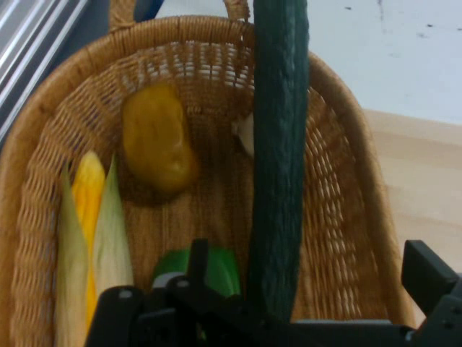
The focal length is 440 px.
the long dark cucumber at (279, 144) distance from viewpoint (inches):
11.4
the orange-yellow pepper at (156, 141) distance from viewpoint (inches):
13.0
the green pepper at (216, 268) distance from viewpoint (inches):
12.6
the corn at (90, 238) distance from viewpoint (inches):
12.4
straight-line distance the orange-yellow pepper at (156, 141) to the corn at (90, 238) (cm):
8.5
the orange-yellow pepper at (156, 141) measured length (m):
0.084
